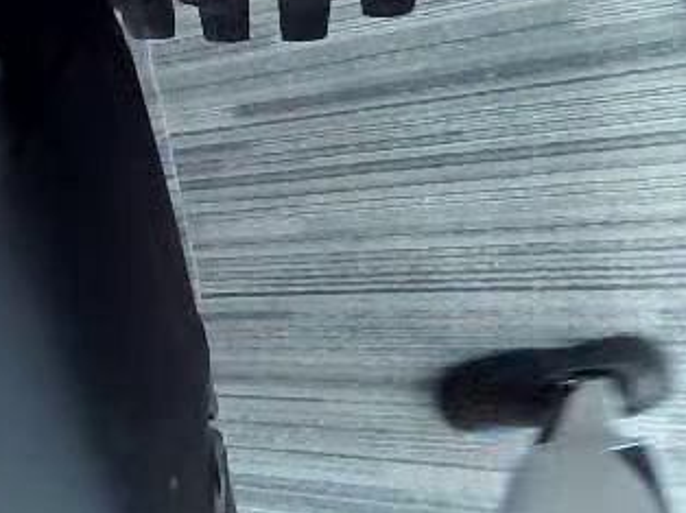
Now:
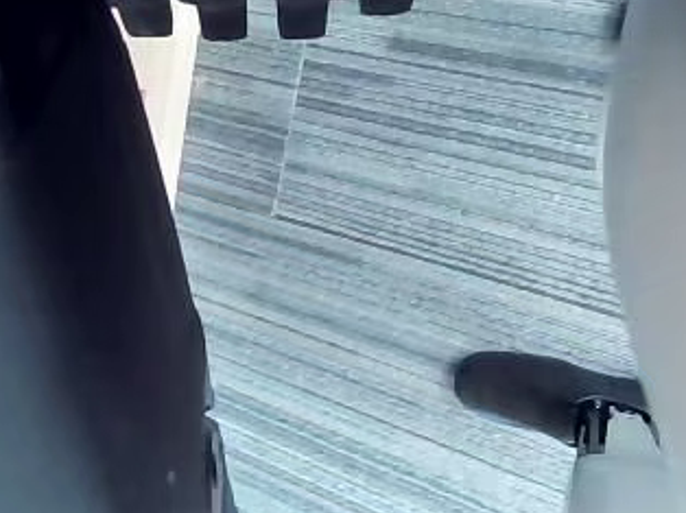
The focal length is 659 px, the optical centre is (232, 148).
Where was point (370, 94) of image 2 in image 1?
[248, 159]
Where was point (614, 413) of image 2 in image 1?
[564, 382]
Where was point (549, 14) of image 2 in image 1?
[364, 40]
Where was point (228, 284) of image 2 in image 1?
hidden
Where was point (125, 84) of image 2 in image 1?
on the gripper
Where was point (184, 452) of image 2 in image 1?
on the gripper
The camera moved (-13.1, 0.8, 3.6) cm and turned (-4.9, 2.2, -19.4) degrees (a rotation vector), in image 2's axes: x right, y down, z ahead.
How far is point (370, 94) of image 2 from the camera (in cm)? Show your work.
Match in image 1: (248, 159)
Lens distortion: small
Corrected for the turn = (248, 159) rotated by (4.9, -2.2, 19.4) degrees = (228, 104)
Parallax in x = 228 − 370 = -142 px
Pixels from centre = 228 − 232 = -4 px
Depth = (focal length × move right − pixels from centre × move ahead) ÷ parallax = (659 × (-13.1) − (-4) × 3.6) ÷ (-142) = (-8632.9 − (-14.4)) ÷ (-142) = -8618.5 ÷ (-142) = 60.7 cm
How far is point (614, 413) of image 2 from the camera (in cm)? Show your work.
Match in image 1: (564, 382)
Lens distortion: small
Corrected for the turn = (564, 382) rotated by (4.9, -2.2, 19.4) degrees = (441, 405)
Parallax in x = 441 − 614 = -173 px
Pixels from centre = 441 − 232 = 209 px
Depth = (focal length × move right − pixels from centre × move ahead) ÷ parallax = (659 × (-13.1) − 209 × 3.6) ÷ (-173) = (-8632.9 − 752.4) ÷ (-173) = -9385.3 ÷ (-173) = 54.3 cm
